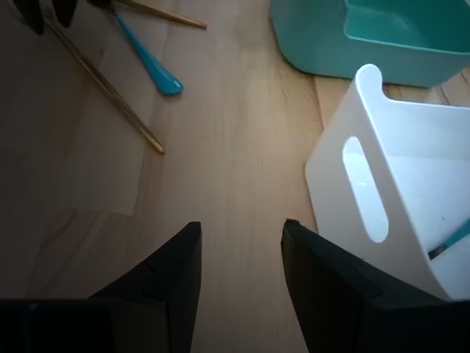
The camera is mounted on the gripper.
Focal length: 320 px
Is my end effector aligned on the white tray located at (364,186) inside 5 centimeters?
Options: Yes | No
No
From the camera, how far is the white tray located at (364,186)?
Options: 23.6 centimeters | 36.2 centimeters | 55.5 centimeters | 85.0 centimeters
23.6 centimeters
